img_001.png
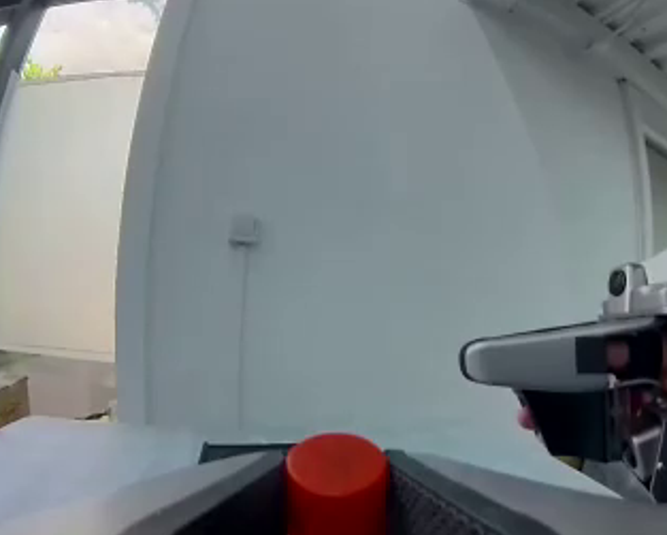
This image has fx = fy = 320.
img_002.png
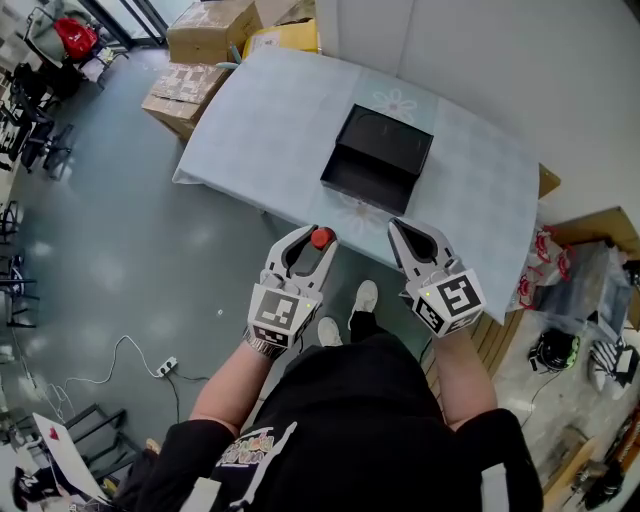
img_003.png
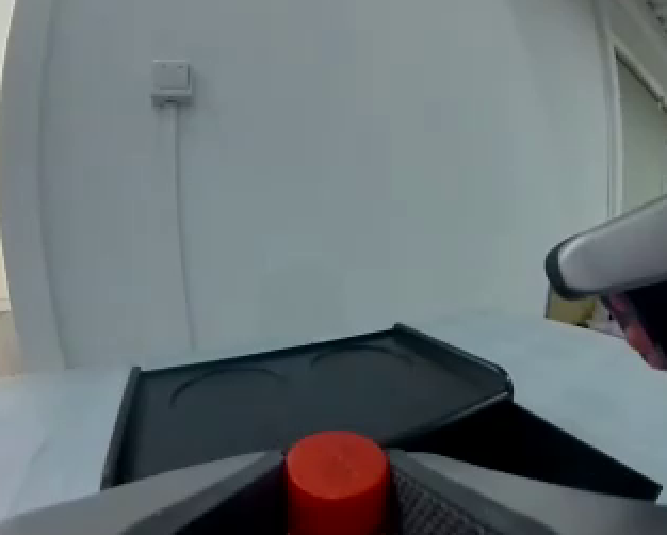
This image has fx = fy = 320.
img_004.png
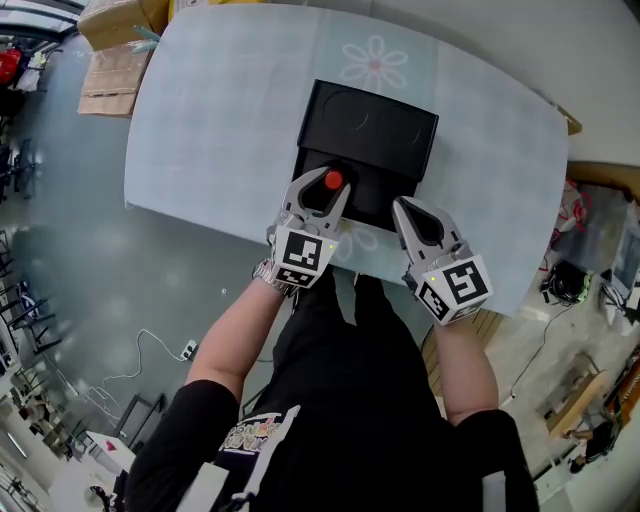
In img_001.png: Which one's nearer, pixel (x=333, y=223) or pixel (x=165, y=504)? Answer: pixel (x=165, y=504)
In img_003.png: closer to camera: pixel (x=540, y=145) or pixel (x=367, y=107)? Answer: pixel (x=367, y=107)
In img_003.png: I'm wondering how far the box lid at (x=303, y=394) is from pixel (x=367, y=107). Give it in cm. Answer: 78.1
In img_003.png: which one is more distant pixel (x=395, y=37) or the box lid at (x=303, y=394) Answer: pixel (x=395, y=37)
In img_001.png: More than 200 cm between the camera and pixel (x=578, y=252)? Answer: No
